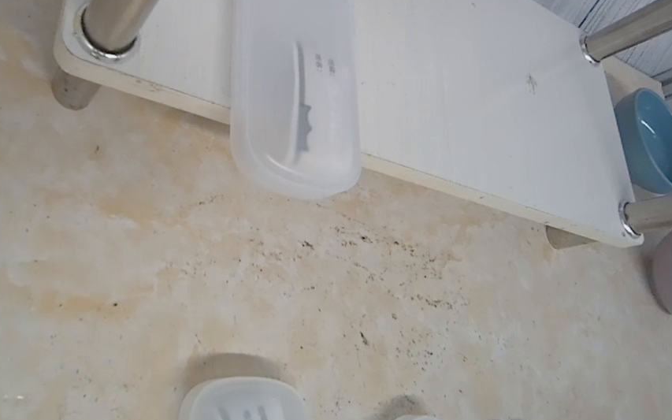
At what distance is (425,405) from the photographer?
400mm

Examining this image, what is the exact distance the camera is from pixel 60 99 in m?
0.260

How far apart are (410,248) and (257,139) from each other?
0.203 meters

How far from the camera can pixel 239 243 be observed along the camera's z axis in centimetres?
32.5

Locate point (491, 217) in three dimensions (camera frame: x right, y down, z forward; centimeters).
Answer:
(12.7, 0.3, 50.4)

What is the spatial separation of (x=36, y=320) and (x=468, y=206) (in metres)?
0.357

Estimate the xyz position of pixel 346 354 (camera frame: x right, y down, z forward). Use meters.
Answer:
(0.002, 0.085, 0.363)

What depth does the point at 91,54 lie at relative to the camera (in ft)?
0.708

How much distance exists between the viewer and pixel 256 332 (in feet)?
1.053

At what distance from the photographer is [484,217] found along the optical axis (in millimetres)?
498

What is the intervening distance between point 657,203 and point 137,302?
422 millimetres

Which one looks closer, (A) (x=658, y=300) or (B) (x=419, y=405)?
(B) (x=419, y=405)

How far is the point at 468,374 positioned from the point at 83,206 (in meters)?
0.303

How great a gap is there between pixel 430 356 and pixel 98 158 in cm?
26.7

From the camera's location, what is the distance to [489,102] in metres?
0.421

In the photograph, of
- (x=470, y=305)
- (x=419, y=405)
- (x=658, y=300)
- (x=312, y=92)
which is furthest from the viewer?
(x=658, y=300)

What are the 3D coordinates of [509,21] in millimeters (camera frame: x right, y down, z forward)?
(140, -151, 472)

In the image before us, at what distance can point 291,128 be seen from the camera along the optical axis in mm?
267

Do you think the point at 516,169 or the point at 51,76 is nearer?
the point at 51,76

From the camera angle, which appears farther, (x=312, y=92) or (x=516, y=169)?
(x=516, y=169)

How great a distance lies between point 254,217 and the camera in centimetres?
33.7

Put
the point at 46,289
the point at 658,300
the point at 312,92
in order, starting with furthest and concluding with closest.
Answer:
the point at 658,300, the point at 312,92, the point at 46,289

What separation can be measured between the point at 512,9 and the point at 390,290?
0.255 metres
